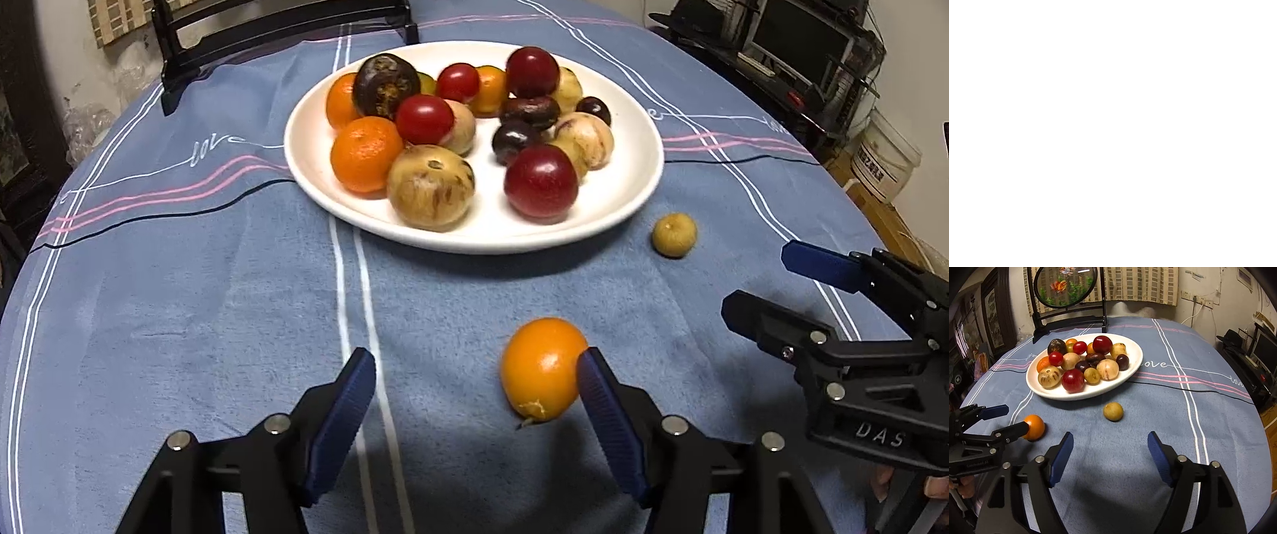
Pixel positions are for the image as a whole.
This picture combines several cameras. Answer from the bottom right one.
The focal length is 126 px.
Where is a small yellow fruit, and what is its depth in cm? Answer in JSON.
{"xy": [1113, 411], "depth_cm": 16.4}
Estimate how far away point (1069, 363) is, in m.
0.240
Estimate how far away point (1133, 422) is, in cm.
17.0
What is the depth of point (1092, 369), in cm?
20.6
